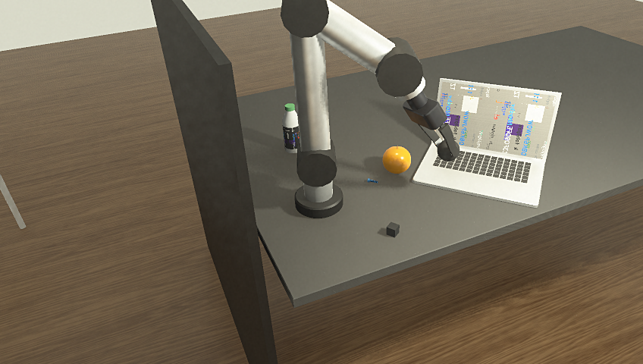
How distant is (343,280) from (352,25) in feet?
1.82

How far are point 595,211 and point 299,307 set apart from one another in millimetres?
1503

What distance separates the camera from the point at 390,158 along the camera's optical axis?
55.64 inches

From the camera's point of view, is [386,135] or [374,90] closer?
[386,135]

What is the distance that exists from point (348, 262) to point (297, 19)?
1.816 feet

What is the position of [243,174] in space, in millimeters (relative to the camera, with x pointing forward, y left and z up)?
(846, 133, 14)

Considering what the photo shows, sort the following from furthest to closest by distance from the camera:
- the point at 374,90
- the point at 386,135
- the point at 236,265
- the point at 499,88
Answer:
the point at 374,90, the point at 386,135, the point at 499,88, the point at 236,265

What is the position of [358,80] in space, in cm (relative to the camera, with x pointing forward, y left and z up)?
(205.0, -15.3, 42.4)

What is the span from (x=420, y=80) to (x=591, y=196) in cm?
62.4

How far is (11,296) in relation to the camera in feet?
6.84

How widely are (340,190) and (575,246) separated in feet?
4.55

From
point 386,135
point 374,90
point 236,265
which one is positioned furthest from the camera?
point 374,90

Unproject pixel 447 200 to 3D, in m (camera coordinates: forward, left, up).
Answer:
(1.337, -0.342, -0.050)

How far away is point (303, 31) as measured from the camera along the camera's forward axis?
1028mm

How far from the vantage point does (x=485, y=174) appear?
1413mm

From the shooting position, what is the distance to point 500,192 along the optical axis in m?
1.34

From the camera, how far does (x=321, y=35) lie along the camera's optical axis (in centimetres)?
105.4

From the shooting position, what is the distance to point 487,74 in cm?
203.3

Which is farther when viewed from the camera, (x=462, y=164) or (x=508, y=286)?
(x=508, y=286)

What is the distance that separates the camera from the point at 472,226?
124.3cm

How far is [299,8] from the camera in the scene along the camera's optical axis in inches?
39.45

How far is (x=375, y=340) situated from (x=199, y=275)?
81.3cm

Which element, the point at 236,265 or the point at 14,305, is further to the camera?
the point at 14,305
